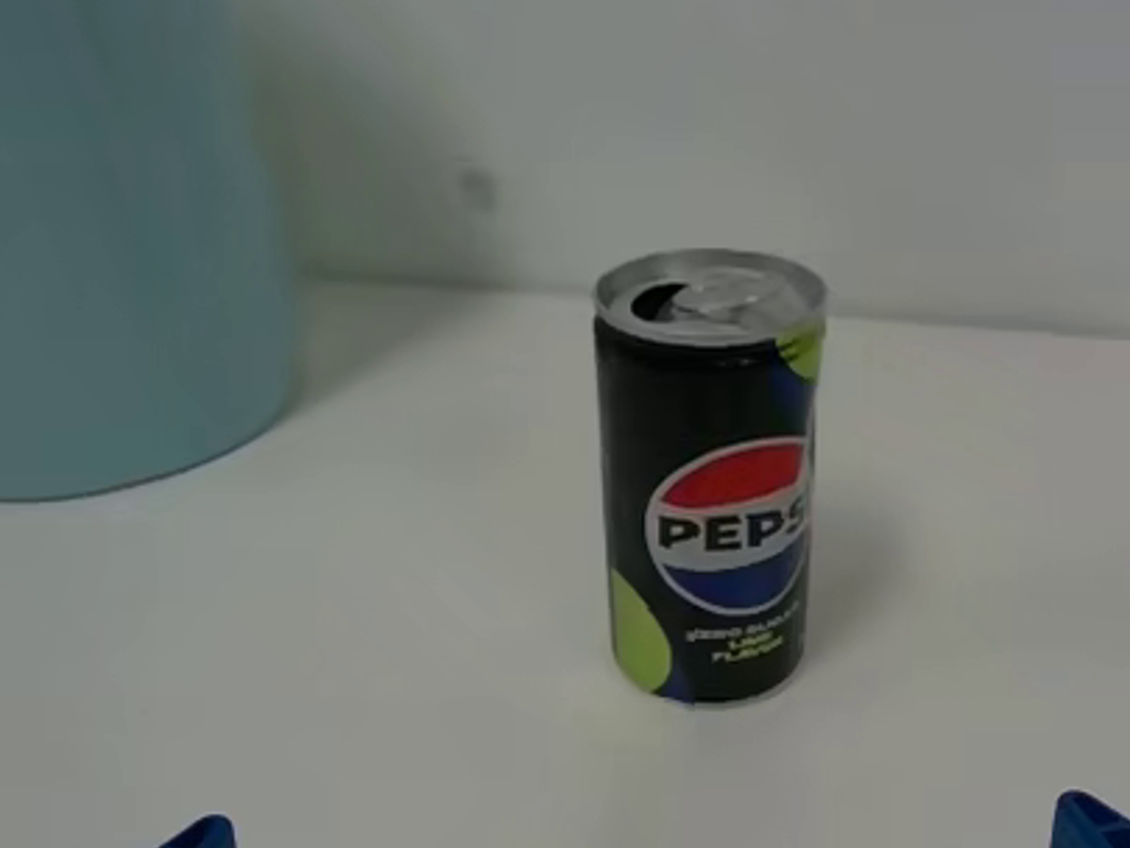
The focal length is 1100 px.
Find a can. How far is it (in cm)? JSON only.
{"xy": [704, 391], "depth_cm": 23.1}
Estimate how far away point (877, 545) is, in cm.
34.0
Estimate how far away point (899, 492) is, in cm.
36.5
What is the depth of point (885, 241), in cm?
46.5
